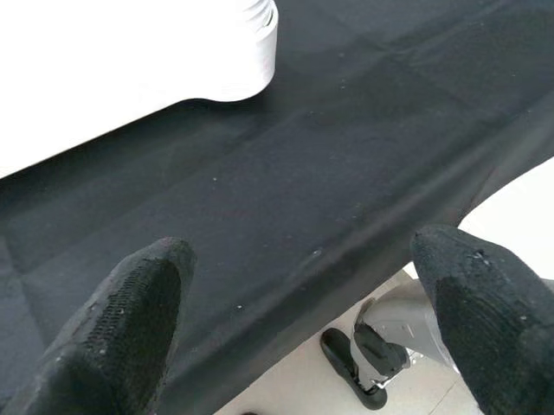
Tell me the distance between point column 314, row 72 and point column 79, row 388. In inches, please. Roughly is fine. I get 10 inches.
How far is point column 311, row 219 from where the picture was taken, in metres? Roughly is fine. Its depth is about 0.22 metres.
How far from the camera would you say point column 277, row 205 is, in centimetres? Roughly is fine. Around 22 centimetres.
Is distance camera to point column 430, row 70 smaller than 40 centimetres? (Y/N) Y.
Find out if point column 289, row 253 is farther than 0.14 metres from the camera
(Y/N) Y.
